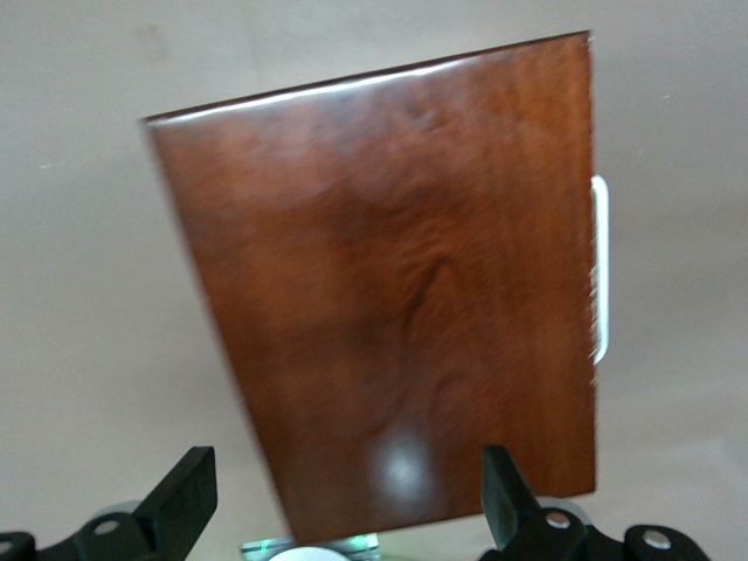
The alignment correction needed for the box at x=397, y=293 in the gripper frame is 2 cm right and 5 cm up.
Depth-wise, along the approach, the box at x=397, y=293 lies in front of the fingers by 14 cm.
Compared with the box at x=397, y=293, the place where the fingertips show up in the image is lower.
